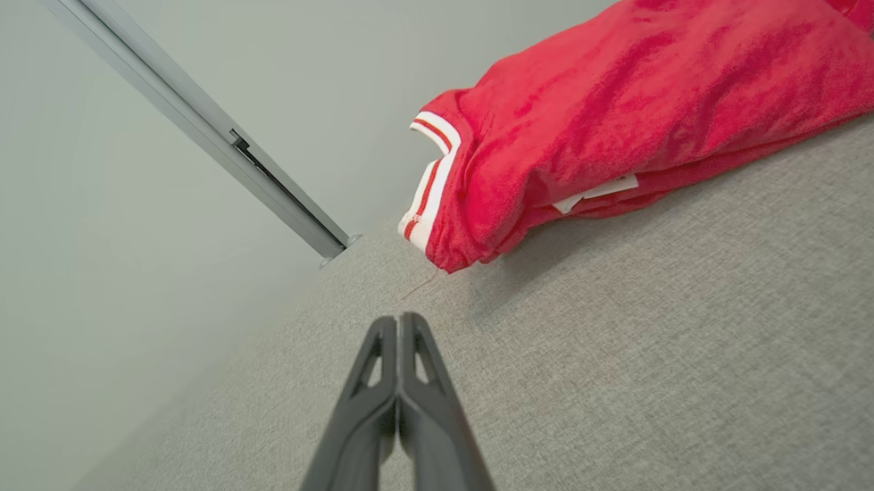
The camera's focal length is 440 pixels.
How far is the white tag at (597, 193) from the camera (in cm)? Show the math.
Real span ≈ 3.9 cm
Edges: (557, 208), (636, 179)
Span in the image = √((636 − 557)² + (208 − 179)²) = 84 px
Depth = focal length × real span / span in the image = 440 × 3.9 / 84 = 20.4 cm
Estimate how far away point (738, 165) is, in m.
0.20
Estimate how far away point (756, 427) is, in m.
0.14
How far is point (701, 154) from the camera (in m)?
0.19
